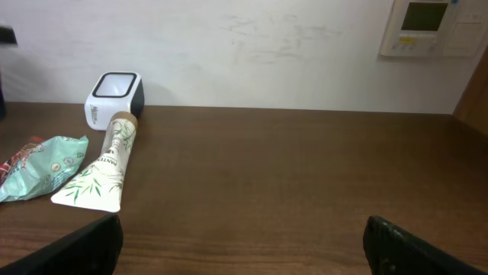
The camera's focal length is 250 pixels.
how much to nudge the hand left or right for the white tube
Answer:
189 millimetres to the left.
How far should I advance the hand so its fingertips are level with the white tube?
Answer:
179 millimetres.
